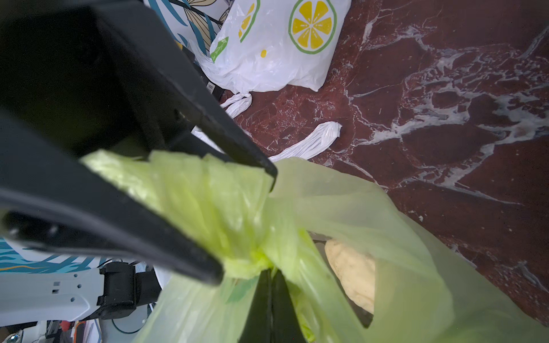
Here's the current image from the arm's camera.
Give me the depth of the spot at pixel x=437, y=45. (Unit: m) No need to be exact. about 0.24 m
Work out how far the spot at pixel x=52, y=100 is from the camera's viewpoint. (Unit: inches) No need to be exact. about 3 in
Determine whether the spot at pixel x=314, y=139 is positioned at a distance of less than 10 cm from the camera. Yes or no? no
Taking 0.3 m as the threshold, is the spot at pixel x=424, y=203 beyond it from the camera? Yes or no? no
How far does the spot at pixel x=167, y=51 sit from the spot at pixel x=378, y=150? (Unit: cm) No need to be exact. about 26 cm
